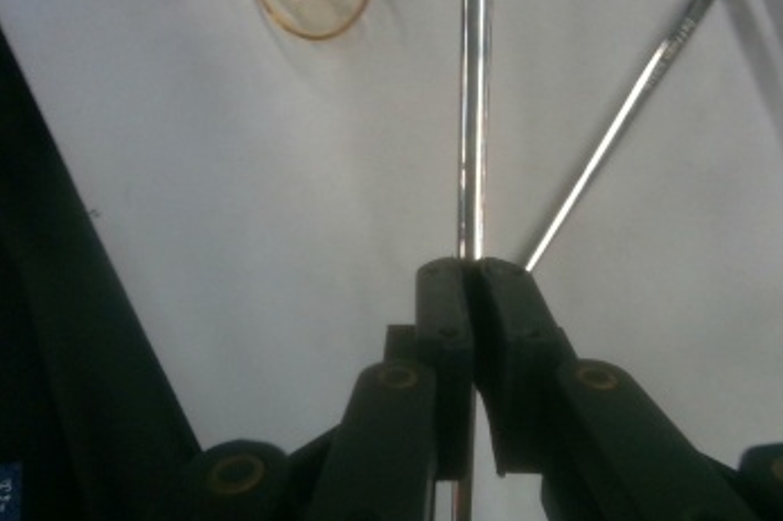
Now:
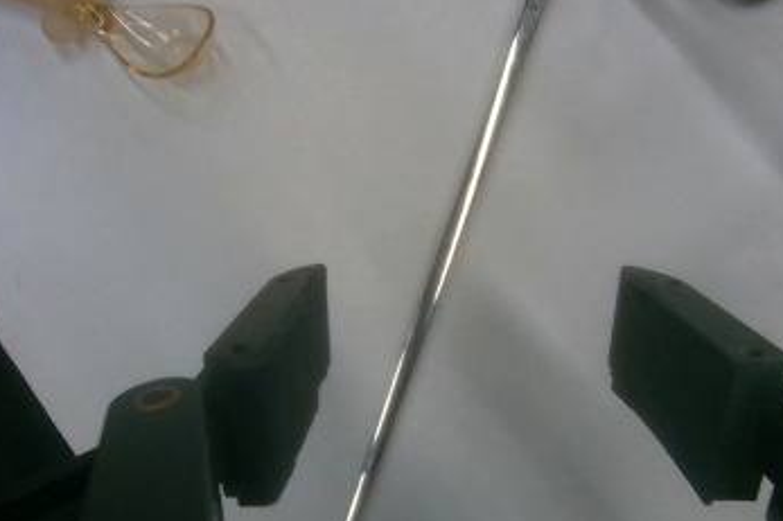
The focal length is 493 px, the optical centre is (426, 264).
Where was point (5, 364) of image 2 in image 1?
[106, 267]
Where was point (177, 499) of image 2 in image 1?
on the gripper
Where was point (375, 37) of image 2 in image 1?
[508, 44]
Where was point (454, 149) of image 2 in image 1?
[553, 174]
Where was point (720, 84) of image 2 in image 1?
out of view
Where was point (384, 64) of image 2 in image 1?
[510, 73]
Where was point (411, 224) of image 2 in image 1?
[498, 232]
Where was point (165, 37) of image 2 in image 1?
out of view
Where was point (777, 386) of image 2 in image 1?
on the gripper
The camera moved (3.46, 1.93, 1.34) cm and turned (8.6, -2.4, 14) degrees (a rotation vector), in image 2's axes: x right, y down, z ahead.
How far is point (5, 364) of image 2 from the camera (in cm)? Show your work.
In image 1: (106, 267)
Lens distortion: small
Without the rotation = (106, 267) rotated by (-8.6, 2.4, -14) degrees = (146, 415)
Disparity in x = 146 - 5 = 141 px
Pixels from centre = 146 - 426 = -280 px
Depth = (focal length * move right - pixels from centre * move ahead) / disparity = (493 * 3.46 - (-280) * 1.34) / 141 = (1705.78 - (-375.2)) / 141 = 2080.98 / 141 = 14.8 cm
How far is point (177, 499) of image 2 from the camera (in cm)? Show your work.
In image 1: it moves with the camera, so can't triangulate
Estimated depth ~ 4.9 cm
